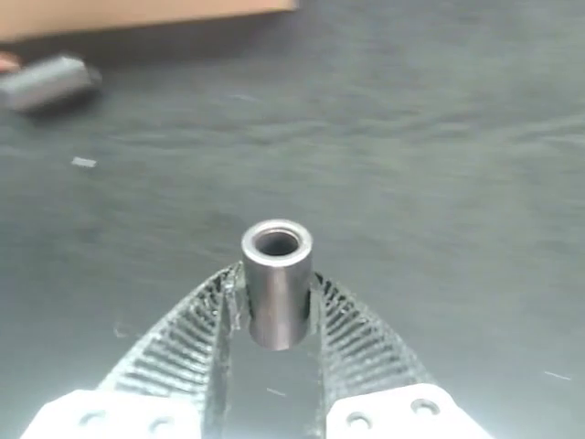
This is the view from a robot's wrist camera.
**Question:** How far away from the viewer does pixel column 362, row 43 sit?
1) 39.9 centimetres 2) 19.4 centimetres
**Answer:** 2

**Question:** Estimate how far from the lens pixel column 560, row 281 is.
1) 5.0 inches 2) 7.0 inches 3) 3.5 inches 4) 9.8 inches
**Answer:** 2

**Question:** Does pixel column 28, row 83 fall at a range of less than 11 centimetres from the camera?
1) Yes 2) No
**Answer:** 2

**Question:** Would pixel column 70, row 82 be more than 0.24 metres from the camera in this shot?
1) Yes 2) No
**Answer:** 2

